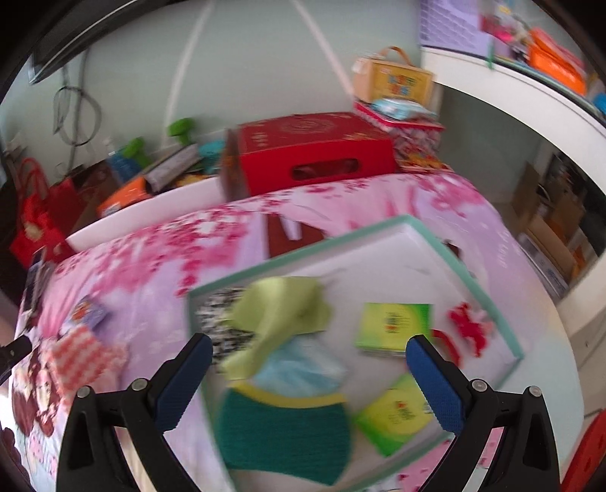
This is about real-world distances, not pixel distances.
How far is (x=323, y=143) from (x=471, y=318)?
1.293 feet

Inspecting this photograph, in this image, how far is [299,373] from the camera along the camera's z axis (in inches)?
6.66

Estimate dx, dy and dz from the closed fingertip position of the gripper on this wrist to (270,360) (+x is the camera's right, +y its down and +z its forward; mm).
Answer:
(-31, 41, 50)

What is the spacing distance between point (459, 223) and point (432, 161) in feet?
0.985

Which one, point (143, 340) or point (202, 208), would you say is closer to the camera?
point (143, 340)

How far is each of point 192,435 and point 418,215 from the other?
0.394 metres

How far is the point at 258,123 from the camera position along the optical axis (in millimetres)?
523

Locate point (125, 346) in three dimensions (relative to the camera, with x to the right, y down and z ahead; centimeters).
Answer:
(-22.4, 9.8, 21.1)

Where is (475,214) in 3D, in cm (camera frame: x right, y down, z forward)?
(28.9, -9.1, 31.6)

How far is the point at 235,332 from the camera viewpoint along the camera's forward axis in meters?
0.192

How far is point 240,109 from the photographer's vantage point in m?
0.515

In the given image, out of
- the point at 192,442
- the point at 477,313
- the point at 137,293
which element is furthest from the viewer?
the point at 137,293

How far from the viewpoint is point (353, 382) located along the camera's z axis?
188 mm

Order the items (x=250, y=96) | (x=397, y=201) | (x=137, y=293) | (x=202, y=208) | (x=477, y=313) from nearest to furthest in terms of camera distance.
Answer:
1. (x=477, y=313)
2. (x=137, y=293)
3. (x=397, y=201)
4. (x=202, y=208)
5. (x=250, y=96)

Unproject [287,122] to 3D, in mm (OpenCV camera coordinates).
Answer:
(-49, -370, 510)

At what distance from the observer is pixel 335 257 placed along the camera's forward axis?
277 millimetres

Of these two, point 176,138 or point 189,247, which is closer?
point 189,247

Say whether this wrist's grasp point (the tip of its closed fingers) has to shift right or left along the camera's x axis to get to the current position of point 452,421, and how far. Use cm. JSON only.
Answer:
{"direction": "right", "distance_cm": 4.9}

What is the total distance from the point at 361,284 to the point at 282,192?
21.2 centimetres

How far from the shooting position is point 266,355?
0.174 metres

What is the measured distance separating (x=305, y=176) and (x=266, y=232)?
19.1 centimetres

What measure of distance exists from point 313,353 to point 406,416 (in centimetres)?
9.5

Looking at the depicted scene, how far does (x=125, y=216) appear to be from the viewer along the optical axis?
0.340 metres

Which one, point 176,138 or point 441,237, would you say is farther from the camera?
point 176,138

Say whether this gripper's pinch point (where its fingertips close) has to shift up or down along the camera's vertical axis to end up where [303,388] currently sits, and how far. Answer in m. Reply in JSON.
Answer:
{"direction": "down", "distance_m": 0.058}

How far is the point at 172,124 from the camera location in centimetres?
45.0

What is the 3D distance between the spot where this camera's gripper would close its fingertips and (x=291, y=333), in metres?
0.068
